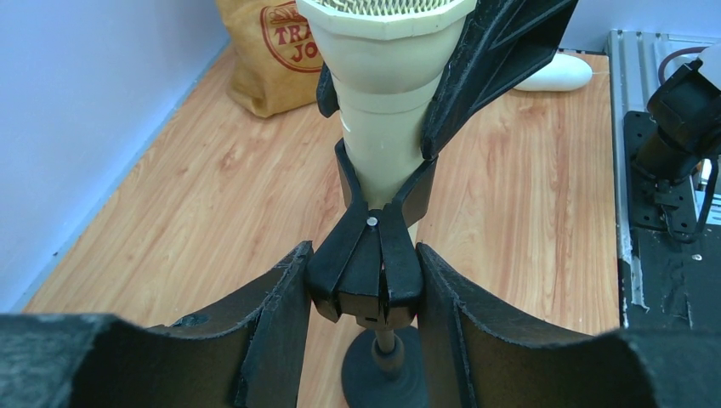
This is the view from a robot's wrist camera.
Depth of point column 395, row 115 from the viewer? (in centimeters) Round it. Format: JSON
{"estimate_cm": 12}

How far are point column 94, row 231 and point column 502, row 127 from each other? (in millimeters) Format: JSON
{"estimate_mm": 621}

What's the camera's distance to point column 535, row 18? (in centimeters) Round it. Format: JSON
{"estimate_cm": 13}

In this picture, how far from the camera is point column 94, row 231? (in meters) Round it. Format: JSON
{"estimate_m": 0.52}

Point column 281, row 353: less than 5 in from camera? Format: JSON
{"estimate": true}

